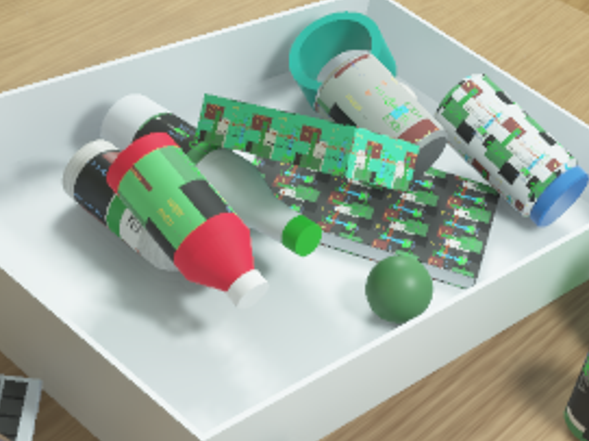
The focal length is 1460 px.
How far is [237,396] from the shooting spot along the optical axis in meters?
1.110

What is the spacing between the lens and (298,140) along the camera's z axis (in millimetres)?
1165

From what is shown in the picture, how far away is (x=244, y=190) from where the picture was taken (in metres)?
1.216

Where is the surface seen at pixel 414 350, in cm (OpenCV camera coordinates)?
(9.3, 10.1, 112.8)

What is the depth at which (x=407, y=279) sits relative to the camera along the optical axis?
1.182 metres

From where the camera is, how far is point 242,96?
146.2cm

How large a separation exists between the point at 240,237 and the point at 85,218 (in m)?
0.191

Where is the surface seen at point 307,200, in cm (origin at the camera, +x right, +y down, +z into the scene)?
(1.2, -1.7, 131.0)

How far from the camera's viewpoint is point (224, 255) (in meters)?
1.110

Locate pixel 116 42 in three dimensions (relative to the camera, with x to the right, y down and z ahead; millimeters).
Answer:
(-177, -178, 1505)

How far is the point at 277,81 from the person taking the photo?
149.9 centimetres

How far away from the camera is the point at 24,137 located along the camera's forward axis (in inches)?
50.93

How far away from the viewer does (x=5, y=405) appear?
1041 mm
